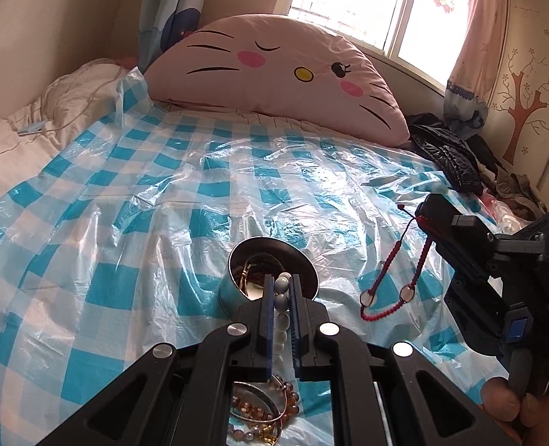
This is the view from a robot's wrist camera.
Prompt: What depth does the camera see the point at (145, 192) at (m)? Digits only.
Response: 0.343

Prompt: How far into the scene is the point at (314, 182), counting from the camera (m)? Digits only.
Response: 0.532

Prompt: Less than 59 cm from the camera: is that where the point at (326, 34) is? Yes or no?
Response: no

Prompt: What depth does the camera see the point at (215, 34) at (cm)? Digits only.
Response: 64.2

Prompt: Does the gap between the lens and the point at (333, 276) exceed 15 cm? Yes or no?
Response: yes

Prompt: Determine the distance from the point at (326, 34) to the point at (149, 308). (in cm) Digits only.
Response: 105.7

